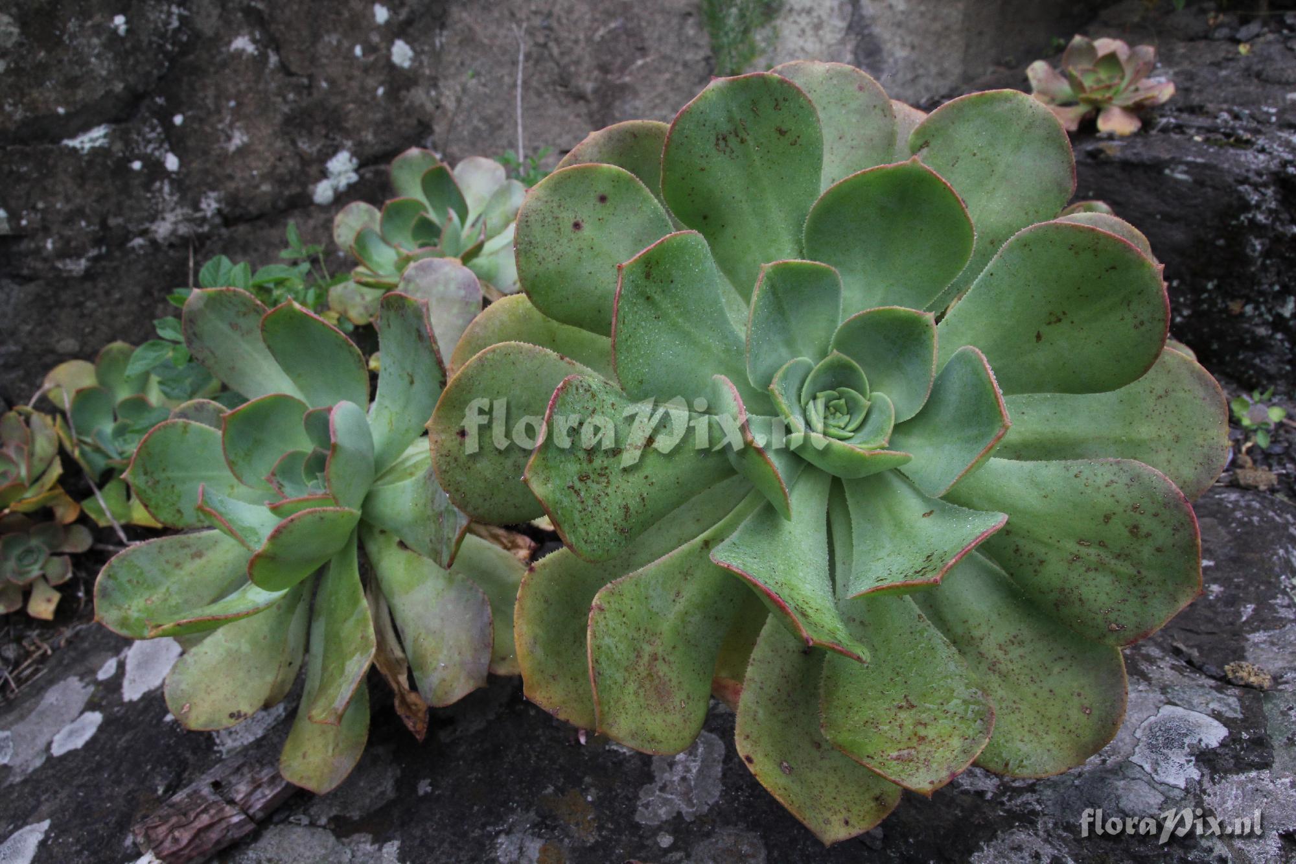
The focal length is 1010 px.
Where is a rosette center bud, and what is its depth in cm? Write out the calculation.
Location: (834, 397)
Edge pixels: (832, 437), (837, 353)
Apparent span = sqrt((837 - 832)**2 + (437 - 353)**2) = 84 px
Physical span ~ 3.1 cm
Distance from the camera = focal length * physical span / apparent span = 1010 * 3.1 / 84 = 37.3 cm
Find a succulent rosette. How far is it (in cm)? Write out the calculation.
Location: (837, 439)
Edge pixels: (520, 218), (1135, 640)
Apparent span = sqrt((1135 - 520)**2 + (640 - 218)**2) = 746 px
Physical span ~ 26.1 cm
Distance from the camera = focal length * physical span / apparent span = 1010 * 26.1 / 746 = 35.3 cm
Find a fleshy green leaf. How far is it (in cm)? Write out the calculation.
Location: (663, 643)
Edge pixels: (624, 742), (749, 496)
Apparent span = sqrt((749 - 624)**2 + (742 - 496)**2) = 276 px
Physical span ~ 9.3 cm
Distance from the camera = focal length * physical span / apparent span = 1010 * 9.3 / 276 = 34.0 cm
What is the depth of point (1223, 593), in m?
0.45
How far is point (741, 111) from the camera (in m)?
0.37
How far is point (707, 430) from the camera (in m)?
0.35
